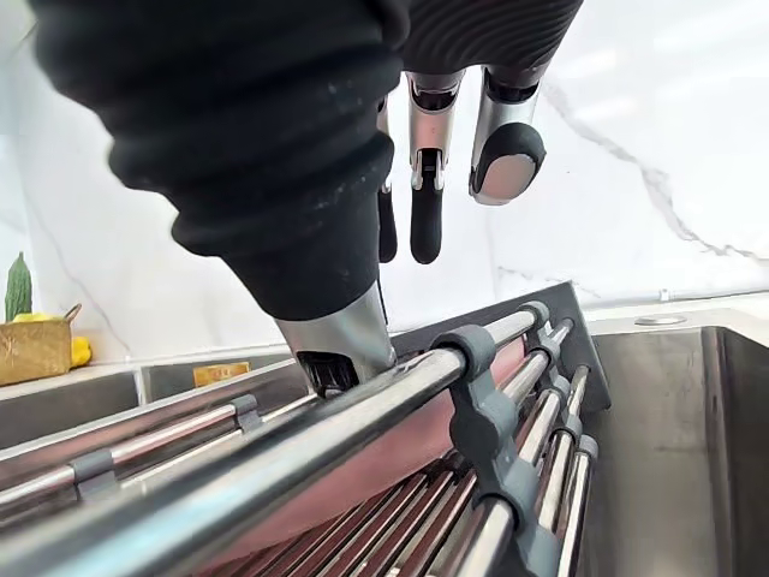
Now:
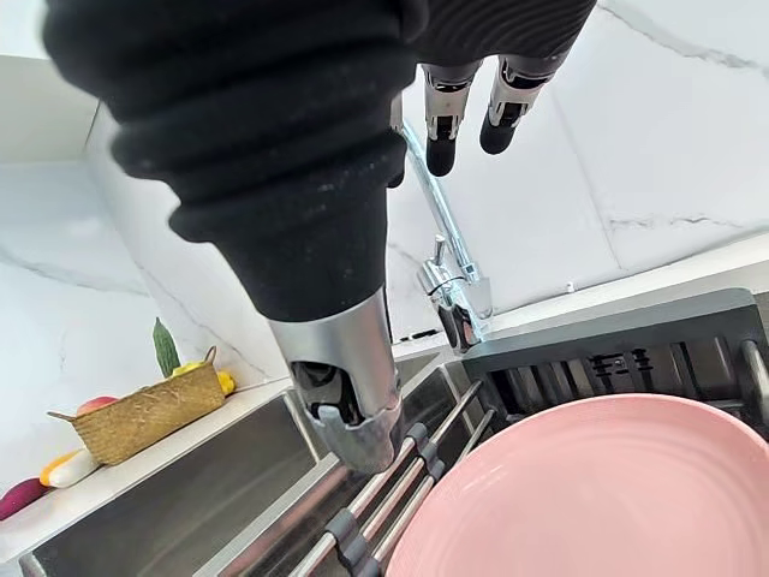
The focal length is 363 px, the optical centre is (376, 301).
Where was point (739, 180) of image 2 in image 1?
[605, 255]
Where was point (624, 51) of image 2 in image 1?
[539, 123]
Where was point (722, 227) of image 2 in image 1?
[585, 293]
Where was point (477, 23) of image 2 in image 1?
on the gripper
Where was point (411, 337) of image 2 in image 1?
hidden
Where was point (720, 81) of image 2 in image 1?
[607, 168]
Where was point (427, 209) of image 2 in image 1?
hidden
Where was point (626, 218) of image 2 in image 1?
[513, 267]
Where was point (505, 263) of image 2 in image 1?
[406, 286]
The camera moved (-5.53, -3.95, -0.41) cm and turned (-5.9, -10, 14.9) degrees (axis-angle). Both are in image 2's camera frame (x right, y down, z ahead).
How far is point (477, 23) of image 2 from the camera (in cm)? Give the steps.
In image 1: it moves with the camera, so can't triangulate
Depth ≈ 6.3 cm
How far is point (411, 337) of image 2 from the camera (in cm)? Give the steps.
In image 1: hidden, so can't triangulate
Depth ≈ 56.4 cm
